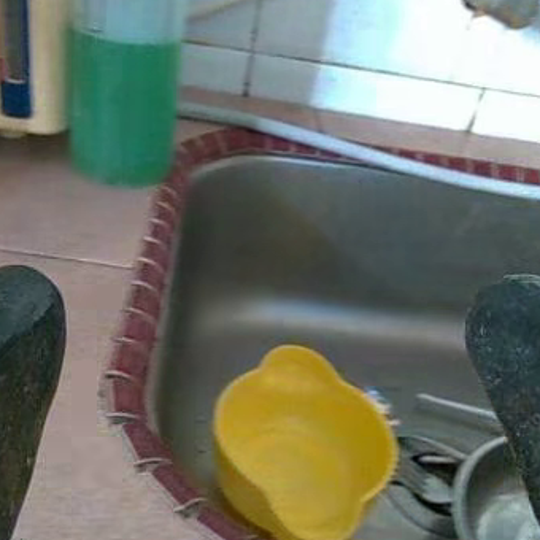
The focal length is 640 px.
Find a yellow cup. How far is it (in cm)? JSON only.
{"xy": [302, 445], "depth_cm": 38.2}
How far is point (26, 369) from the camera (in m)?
0.084
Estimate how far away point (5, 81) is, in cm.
33.0
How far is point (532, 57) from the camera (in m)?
0.503
